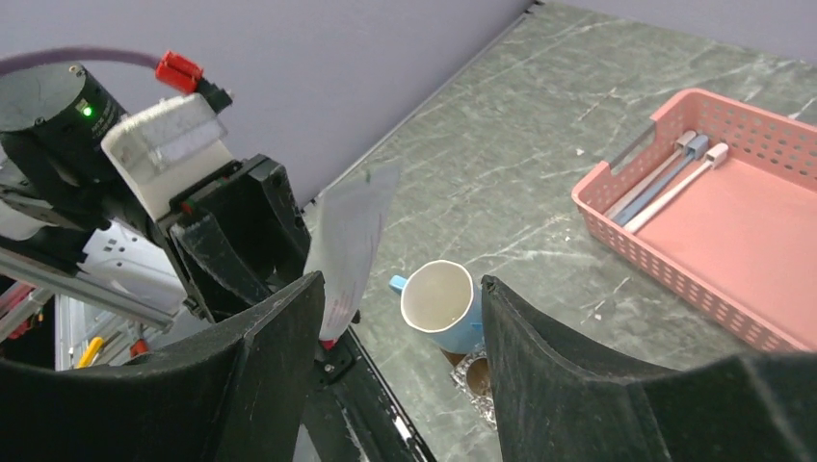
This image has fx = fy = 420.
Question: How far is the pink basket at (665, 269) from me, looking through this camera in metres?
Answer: 0.442 meters.

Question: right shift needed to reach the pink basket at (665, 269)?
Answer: Yes.

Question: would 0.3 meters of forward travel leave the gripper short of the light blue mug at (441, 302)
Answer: No.

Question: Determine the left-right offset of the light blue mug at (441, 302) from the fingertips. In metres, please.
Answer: 0.035 meters right.

